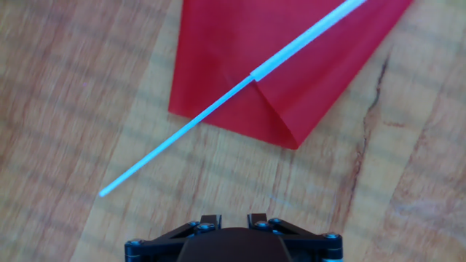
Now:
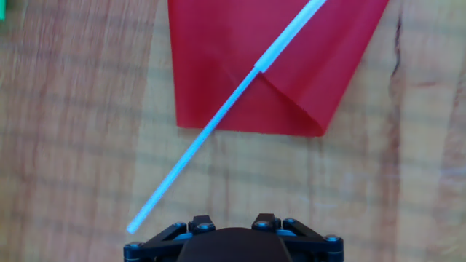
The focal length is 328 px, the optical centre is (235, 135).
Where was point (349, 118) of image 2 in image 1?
[323, 139]
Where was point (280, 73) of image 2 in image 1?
[271, 85]
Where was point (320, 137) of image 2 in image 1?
[293, 150]
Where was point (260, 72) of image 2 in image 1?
[254, 80]
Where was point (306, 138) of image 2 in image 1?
[281, 148]
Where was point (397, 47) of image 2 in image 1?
[379, 86]
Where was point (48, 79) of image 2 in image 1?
[55, 39]
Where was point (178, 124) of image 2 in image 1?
[169, 109]
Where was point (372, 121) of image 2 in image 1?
[341, 146]
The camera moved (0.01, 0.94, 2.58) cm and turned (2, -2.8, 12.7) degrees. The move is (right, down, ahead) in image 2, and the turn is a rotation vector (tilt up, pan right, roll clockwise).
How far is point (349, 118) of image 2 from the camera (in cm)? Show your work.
Match in image 1: (323, 139)
Lens distortion: small
Corrected for the turn = (323, 139) rotated by (-2, 2.8, -12.7) degrees = (340, 129)
Parallax in y = 129 - 118 = 11 px
Pixels from centre = 129 - 135 = -6 px
Depth = (focal length * move down - pixels from centre * move ahead) / parallax = (328 * 0.94 - (-6) * 2.58) / 11 = (308.32 - (-15.48)) / 11 = 323.8 / 11 = 29.4 cm
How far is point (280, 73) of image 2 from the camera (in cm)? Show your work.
Match in image 1: (271, 85)
Lens distortion: small
Corrected for the turn = (271, 85) rotated by (-2, 2.8, -12.7) degrees = (276, 88)
Parallax in y = 88 - 73 = 15 px
Pixels from centre = 88 - 135 = -47 px
Depth = (focal length * move down - pixels from centre * move ahead) / parallax = (328 * 0.94 - (-47) * 2.58) / 15 = (308.32 - (-121.26)) / 15 = 429.58 / 15 = 28.6 cm
